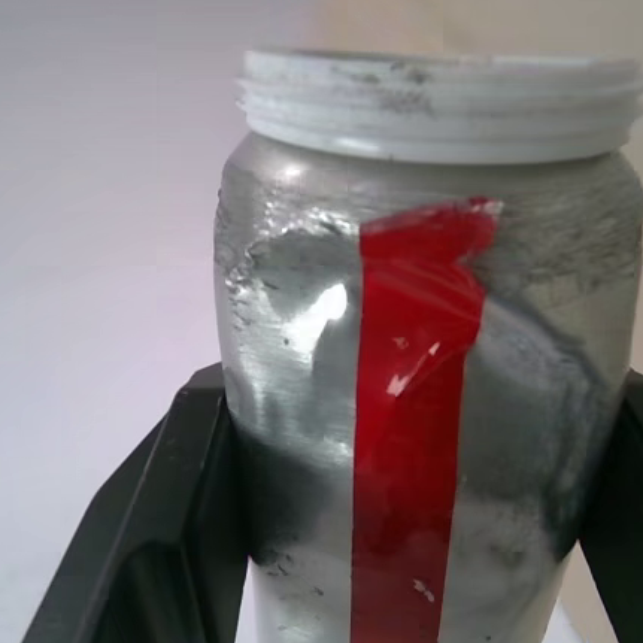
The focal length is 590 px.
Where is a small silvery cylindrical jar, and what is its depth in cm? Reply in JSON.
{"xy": [430, 412], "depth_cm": 6.0}
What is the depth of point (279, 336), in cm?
6.2
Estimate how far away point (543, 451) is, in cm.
6.4
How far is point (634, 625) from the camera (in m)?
0.070
